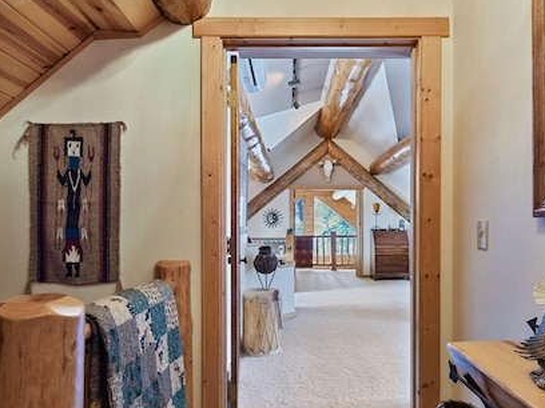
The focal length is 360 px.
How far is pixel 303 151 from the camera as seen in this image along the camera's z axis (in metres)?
7.68

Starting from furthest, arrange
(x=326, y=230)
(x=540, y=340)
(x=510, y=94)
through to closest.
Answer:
1. (x=326, y=230)
2. (x=510, y=94)
3. (x=540, y=340)

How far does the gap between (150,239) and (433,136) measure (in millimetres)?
1407

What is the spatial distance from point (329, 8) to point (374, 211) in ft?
25.9

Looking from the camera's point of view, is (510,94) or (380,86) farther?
(380,86)

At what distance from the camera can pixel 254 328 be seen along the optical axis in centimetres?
328

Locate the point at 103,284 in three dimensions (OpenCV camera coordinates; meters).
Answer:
(-0.79, 0.39, 1.70)

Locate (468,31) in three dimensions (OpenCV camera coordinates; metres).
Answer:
(0.84, -0.73, 1.57)

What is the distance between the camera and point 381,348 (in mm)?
3339

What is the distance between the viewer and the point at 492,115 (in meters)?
1.35

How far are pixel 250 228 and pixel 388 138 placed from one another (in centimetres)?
430

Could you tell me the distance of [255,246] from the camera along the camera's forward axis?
181 inches

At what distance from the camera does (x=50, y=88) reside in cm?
179

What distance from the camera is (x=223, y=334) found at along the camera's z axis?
1.68m

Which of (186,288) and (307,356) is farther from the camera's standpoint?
(307,356)

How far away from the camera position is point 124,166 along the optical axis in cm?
174

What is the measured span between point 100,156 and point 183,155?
0.39m

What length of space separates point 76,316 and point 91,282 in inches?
38.2

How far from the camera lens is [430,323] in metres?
1.59

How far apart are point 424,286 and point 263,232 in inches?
304

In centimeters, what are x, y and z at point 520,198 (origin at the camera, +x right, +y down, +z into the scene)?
(82, -2, 115)

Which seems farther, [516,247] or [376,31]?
[376,31]

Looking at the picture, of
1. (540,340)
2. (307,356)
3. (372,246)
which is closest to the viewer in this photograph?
(540,340)
